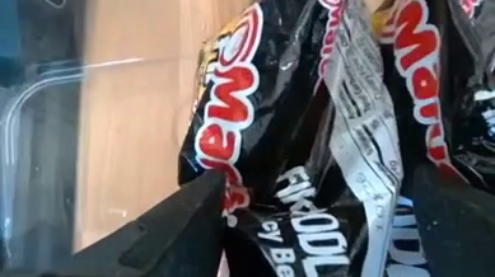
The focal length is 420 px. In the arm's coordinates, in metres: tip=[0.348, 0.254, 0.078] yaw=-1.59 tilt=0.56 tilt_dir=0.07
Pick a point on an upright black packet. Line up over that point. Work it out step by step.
Upright black packet: pixel (309, 146)
Spot straight below the gripper: (317, 193)
Gap right in the image ≈ -0.002 m
Gap up in the image ≈ 0.010 m
Image right, in the arm's axes = (cos(yaw), sin(yaw)) = (cos(-1.59), sin(-1.59)) = (-0.019, -1.000)
Image up, in the arm's axes = (-sin(yaw), cos(yaw)) = (1.000, -0.019)
Move = gap right * image right + gap up * image up = -0.002 * (-0.019, -1.000) + 0.010 * (1.000, -0.019) = (0.010, 0.002) m
Target = tip + move = (0.348, 0.254) + (0.010, 0.002) = (0.358, 0.256) m
Distance to move = sqrt(0.010^2 + 0.002^2) = 0.010 m
Lined up before moving (within 0.02 m)? 0.010 < 0.02, so yes
